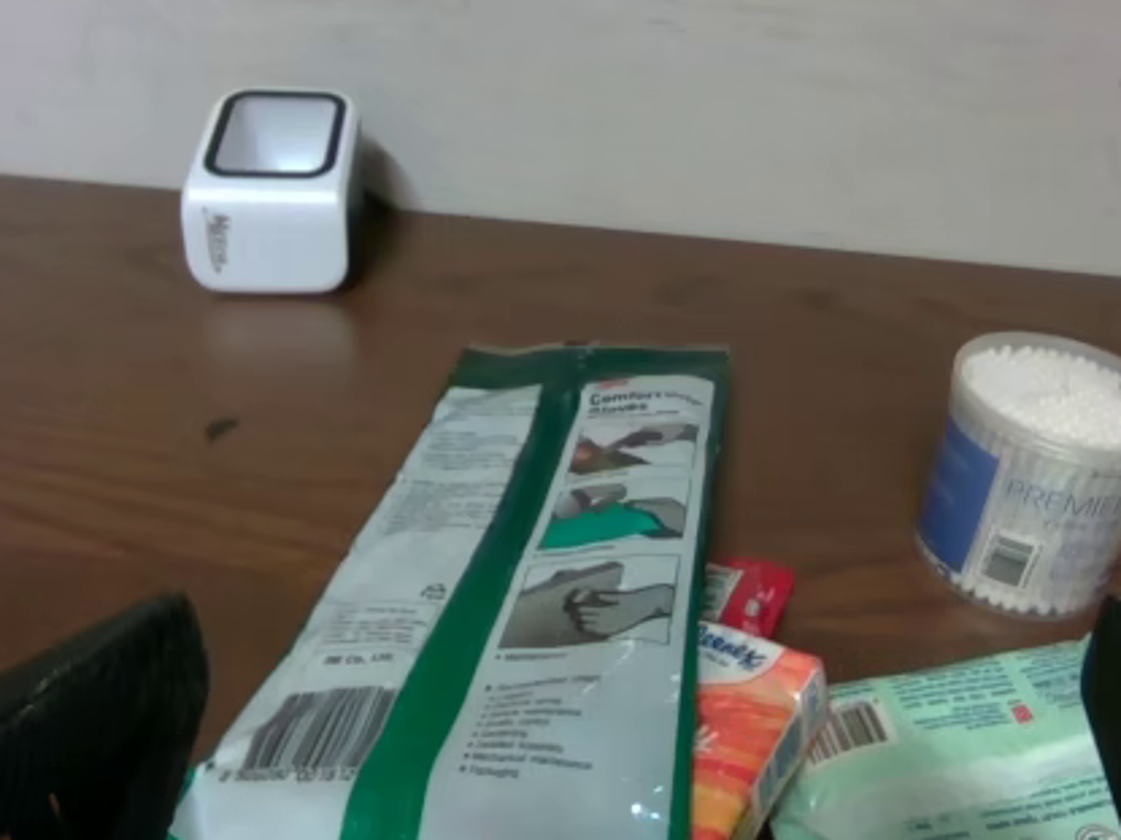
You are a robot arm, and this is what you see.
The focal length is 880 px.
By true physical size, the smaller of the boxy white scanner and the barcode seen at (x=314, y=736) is the barcode.
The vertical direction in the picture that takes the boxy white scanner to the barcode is down.
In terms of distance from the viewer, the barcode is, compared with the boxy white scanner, closer.
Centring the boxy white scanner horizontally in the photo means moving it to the right.
